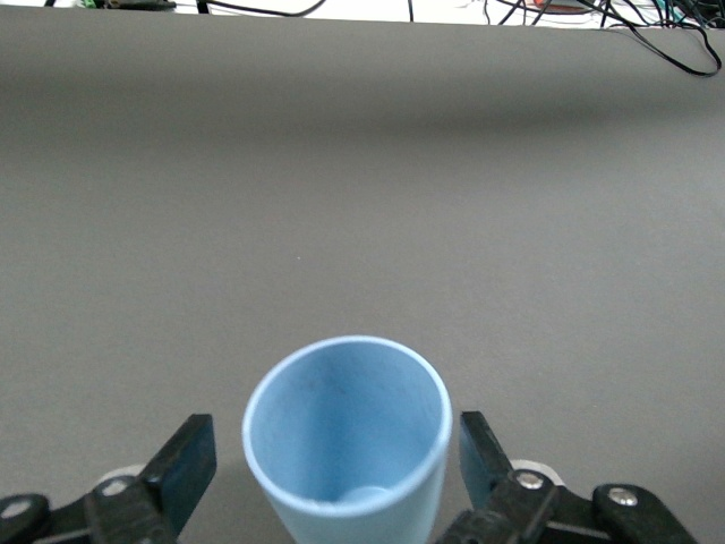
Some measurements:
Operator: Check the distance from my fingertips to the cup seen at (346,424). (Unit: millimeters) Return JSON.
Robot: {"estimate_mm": 41}
